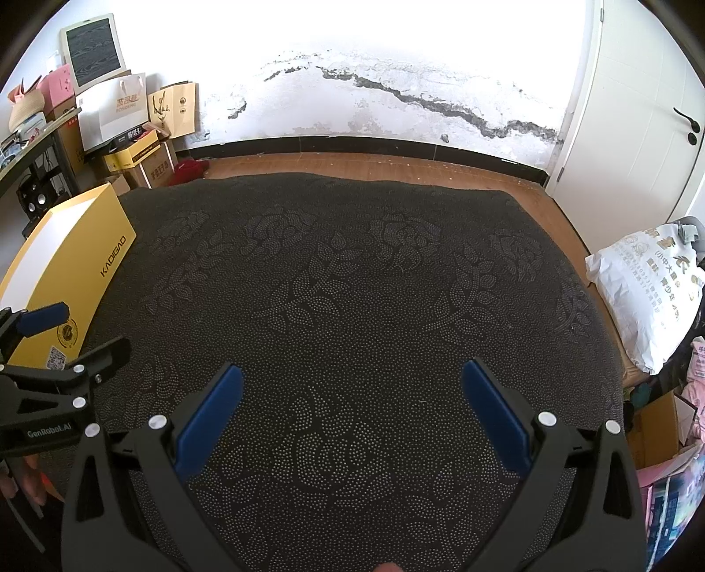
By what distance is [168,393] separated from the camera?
0.194 m

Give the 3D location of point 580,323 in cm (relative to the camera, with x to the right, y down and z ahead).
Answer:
(28.6, 4.4, 25.0)

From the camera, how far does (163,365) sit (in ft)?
0.684

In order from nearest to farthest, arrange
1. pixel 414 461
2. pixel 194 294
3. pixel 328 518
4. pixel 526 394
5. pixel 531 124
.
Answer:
pixel 328 518 → pixel 414 461 → pixel 526 394 → pixel 194 294 → pixel 531 124

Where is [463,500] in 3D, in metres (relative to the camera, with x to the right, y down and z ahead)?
(0.085, 0.165, 0.148)

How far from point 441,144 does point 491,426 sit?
1.613 meters

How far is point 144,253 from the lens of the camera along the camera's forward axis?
0.305 m

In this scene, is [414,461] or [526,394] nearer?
[414,461]

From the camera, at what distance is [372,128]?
4.348ft

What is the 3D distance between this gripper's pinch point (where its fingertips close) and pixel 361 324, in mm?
120

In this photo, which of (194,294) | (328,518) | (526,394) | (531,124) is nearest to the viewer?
(328,518)

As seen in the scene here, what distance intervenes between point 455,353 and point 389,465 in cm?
11.6

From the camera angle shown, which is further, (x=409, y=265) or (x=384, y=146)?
(x=384, y=146)

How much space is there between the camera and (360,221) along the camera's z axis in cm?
34.2

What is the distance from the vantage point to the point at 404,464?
171 mm

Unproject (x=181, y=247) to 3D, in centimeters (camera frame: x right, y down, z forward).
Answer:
(-23.5, -5.6, 31.1)

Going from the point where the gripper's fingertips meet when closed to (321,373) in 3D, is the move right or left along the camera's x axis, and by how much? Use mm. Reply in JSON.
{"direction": "left", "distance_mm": 28}

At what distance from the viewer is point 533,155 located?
50.29 inches

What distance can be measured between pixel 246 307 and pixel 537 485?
0.873ft

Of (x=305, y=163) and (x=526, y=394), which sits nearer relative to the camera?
(x=526, y=394)

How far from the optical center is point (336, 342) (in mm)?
237

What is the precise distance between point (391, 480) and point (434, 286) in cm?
19.6

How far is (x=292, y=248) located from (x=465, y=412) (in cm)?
25.1

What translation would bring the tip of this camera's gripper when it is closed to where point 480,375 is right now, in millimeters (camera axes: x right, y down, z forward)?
(46, -4, -39)

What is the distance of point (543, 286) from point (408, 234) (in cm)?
19.2

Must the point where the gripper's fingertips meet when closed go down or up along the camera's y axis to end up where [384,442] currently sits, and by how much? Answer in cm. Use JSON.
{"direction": "down", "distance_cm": 8.3}

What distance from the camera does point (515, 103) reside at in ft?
3.477
